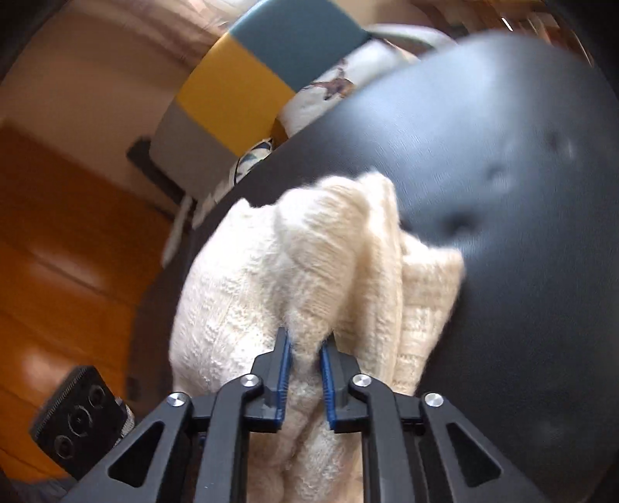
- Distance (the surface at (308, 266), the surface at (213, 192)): 41.2 inches
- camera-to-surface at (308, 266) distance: 4.1 inches
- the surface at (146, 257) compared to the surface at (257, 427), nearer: The surface at (257, 427)
